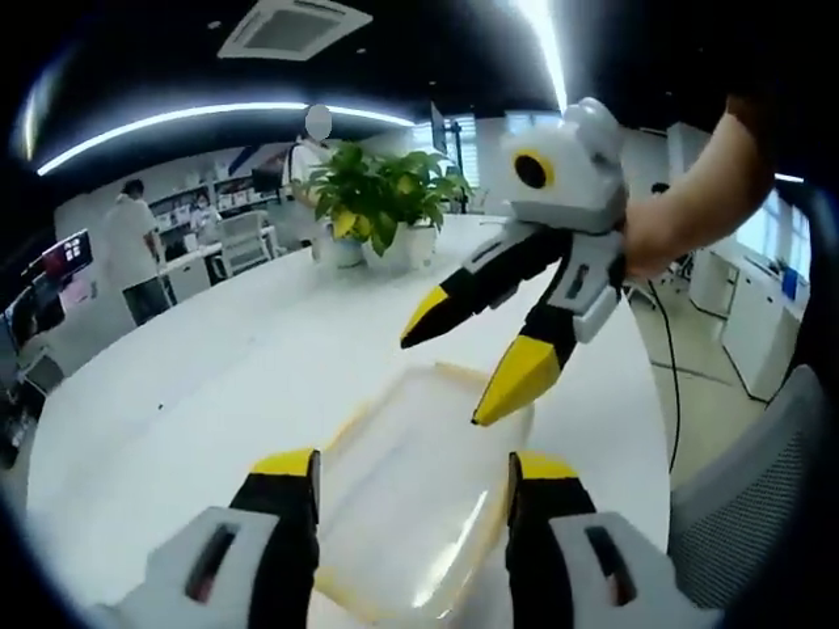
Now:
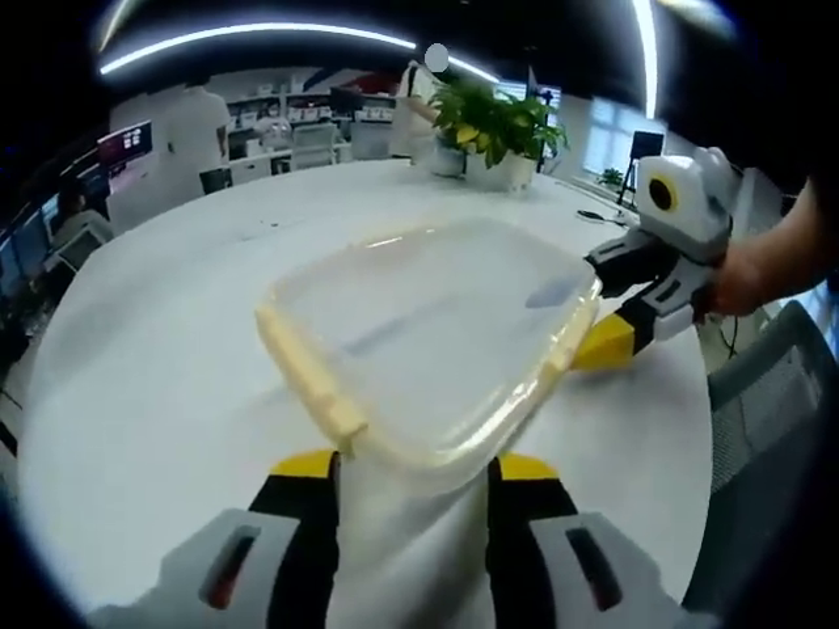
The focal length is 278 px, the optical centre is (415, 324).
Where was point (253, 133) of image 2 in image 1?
[188, 228]
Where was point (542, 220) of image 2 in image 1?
hidden
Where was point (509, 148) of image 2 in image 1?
[399, 222]
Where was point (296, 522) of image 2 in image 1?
on the gripper
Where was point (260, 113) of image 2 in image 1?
[191, 205]
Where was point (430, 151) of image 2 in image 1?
[327, 241]
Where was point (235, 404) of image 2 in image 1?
out of view
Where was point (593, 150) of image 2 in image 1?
hidden
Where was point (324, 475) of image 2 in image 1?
on the gripper
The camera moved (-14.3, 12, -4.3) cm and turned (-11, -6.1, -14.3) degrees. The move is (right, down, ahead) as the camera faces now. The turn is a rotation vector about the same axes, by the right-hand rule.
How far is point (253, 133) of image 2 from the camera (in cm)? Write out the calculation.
In image 1: (188, 228)
Lens distortion: too large to triangulate
Depth by eye ≈ 339.2 cm
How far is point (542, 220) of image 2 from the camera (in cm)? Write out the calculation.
In image 1: hidden, so can't triangulate
Depth by eye ≈ 48.7 cm
